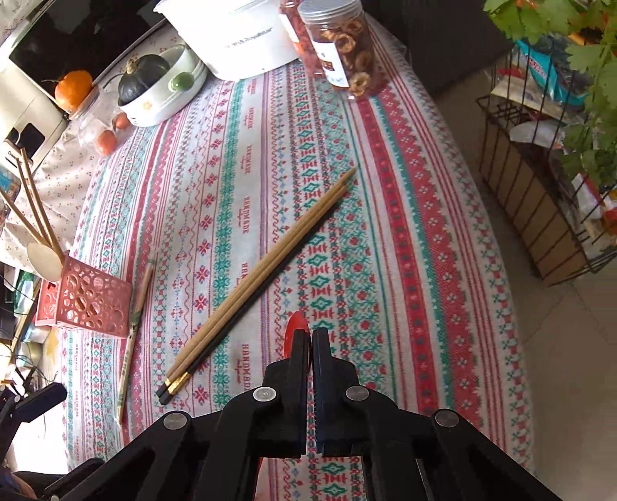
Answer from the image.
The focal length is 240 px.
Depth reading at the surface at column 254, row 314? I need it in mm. Depth: 228 mm.
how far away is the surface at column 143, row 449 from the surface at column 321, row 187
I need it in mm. Looks like 237 mm.
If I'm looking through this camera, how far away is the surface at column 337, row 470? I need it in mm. Looks like 157 mm.
